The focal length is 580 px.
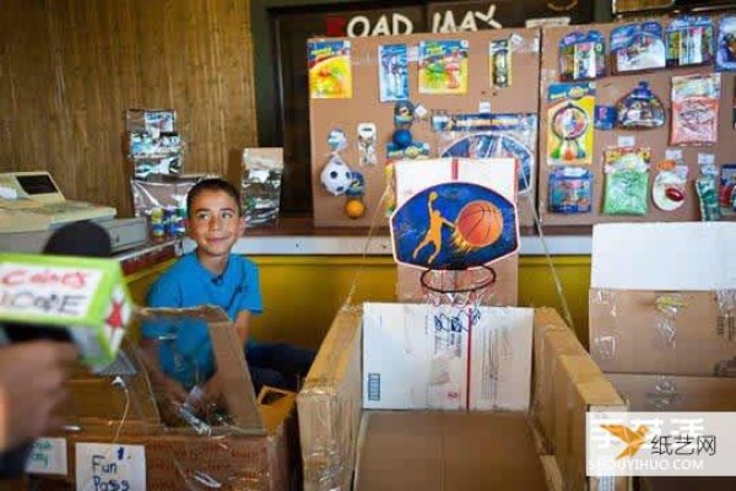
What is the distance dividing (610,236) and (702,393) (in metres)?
0.38

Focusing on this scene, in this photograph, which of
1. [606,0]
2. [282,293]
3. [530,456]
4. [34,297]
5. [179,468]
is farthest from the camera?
[606,0]

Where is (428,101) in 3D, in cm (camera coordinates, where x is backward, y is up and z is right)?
(-175, 43, 18)

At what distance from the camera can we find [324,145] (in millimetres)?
1821

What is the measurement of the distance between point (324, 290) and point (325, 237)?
0.18 meters

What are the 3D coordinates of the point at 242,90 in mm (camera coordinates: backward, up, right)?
(-3047, 815, -661)

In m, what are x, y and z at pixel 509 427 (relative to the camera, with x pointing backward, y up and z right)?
(-1.25, -0.39, 0.31)

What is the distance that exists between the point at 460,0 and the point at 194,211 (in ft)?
6.51

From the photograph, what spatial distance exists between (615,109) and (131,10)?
256 cm

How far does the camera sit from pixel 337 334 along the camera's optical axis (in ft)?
3.92

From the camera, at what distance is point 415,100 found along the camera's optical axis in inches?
69.0

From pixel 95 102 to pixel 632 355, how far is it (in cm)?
308

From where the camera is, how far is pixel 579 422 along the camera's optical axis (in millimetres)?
875

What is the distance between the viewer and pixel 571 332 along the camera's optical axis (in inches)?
46.5

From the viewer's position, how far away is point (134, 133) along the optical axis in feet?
6.07

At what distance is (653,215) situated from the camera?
67.4 inches

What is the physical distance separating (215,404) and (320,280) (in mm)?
852

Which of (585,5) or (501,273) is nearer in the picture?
(501,273)

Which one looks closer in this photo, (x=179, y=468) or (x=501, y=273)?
(x=179, y=468)

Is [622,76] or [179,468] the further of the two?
[622,76]

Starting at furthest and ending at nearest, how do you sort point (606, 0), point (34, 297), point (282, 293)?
point (606, 0) > point (282, 293) > point (34, 297)

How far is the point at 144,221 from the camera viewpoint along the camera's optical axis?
173 cm

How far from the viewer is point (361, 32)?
2916 mm
